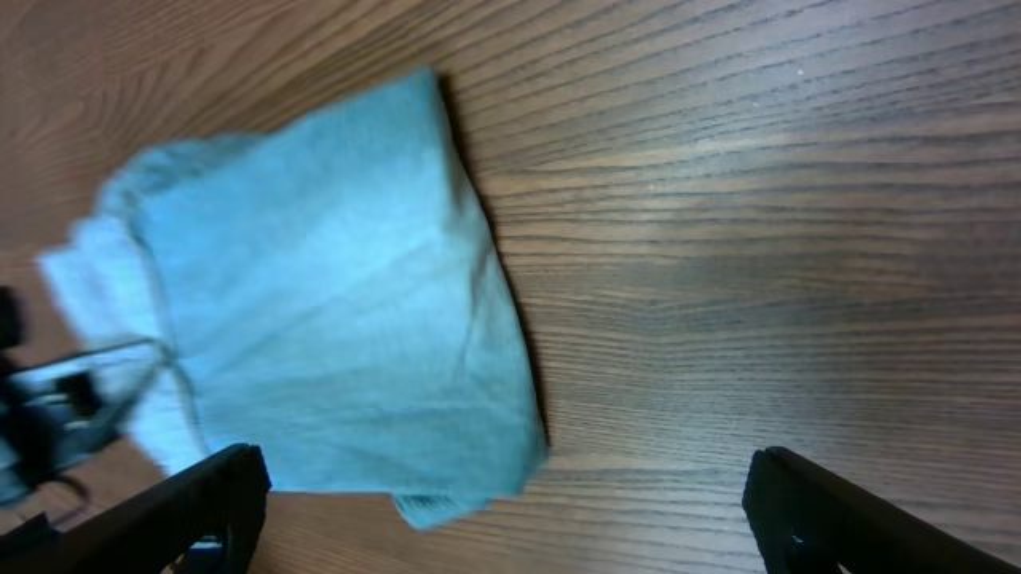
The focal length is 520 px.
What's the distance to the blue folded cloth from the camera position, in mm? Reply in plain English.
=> The camera sees the blue folded cloth at a depth of 343 mm.
